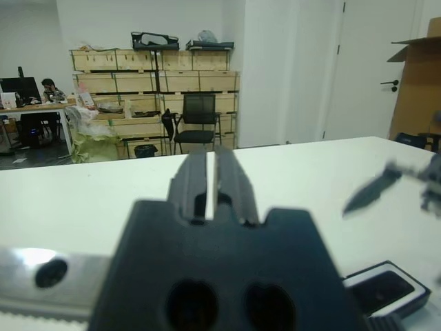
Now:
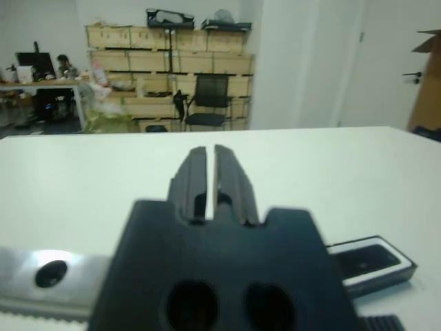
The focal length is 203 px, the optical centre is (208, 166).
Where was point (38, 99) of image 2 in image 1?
[23, 124]
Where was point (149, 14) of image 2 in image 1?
[134, 36]
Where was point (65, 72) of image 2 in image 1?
[51, 96]
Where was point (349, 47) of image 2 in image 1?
[326, 61]
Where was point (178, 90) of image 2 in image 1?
[167, 109]
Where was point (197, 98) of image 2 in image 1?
[185, 116]
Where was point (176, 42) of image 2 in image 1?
[162, 63]
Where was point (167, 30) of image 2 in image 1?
[152, 52]
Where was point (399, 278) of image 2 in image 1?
[415, 306]
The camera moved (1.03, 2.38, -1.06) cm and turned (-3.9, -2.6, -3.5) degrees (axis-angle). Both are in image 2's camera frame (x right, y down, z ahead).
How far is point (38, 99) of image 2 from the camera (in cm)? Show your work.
Match in image 1: (23, 124)
Lens distortion: small
Corrected for the turn = (23, 124) rotated by (3.9, 2.6, 3.5) degrees = (39, 101)
Parallax in y = 101 - 99 = 2 px, too small to triangulate
Estimated depth ≈ 313.0 cm
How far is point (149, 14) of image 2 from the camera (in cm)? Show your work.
Match in image 1: (134, 36)
Lens distortion: small
Corrected for the turn = (134, 36) rotated by (3.9, 2.6, 3.5) degrees = (150, 14)
Parallax in x = 150 - 149 = 1 px, too small to triangulate
Estimated depth ≈ 238.5 cm
